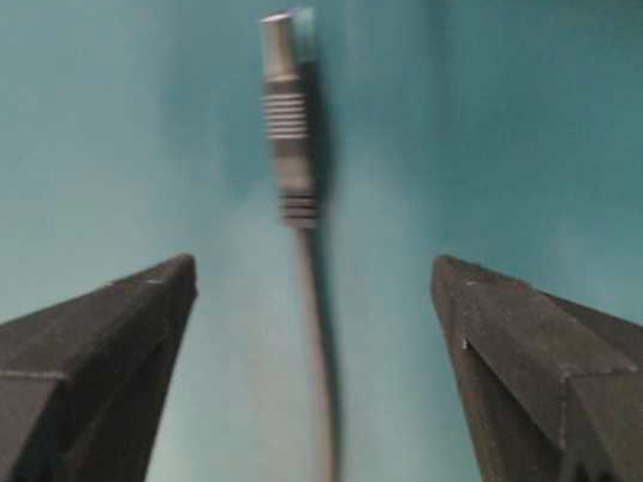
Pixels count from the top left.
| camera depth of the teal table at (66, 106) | 17.6 cm |
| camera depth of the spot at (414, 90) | 17.1 cm |
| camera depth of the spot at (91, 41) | 17.1 cm |
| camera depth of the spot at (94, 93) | 17.5 cm |
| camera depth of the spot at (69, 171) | 18.1 cm |
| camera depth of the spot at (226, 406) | 19.9 cm |
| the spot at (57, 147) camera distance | 17.9 cm |
